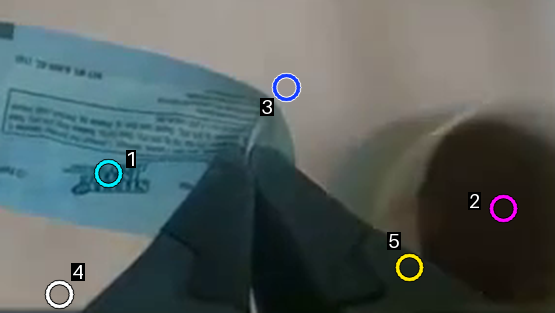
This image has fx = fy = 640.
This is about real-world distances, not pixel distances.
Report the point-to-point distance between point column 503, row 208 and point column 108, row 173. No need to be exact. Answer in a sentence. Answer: Point column 108, row 173 lies at a distance from point column 503, row 208 of about 0.26 m.
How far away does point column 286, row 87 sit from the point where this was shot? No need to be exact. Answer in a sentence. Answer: Point column 286, row 87 sits 0.35 m from the camera.
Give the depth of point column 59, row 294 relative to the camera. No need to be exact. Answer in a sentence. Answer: Point column 59, row 294 is at a depth of 0.32 m.
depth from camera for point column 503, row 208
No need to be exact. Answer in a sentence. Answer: Point column 503, row 208 lies at roughly 0.34 m from the camera.
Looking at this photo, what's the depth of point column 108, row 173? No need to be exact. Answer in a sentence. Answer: The camera depth at point column 108, row 173 is 0.11 m.
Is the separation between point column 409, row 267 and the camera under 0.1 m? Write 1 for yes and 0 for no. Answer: 1
